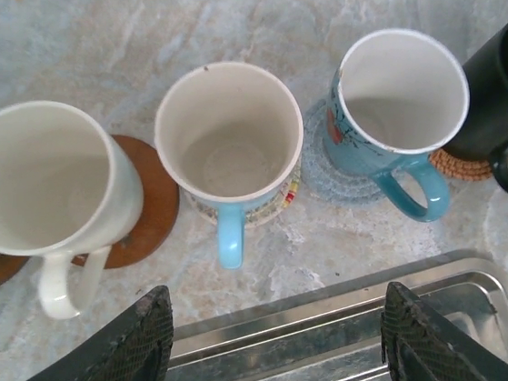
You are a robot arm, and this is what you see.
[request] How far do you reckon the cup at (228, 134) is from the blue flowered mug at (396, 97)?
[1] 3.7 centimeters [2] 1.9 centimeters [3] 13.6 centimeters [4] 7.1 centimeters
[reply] [3]
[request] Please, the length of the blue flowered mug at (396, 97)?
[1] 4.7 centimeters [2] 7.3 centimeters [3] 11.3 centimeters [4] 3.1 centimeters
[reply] [3]
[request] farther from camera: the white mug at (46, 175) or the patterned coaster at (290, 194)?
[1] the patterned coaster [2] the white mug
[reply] [1]
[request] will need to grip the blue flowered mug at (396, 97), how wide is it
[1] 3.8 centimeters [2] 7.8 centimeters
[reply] [2]
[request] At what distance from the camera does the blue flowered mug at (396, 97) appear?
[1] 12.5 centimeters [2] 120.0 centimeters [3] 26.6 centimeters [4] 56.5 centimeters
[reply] [3]
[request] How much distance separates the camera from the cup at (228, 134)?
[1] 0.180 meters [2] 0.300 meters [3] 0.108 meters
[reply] [2]
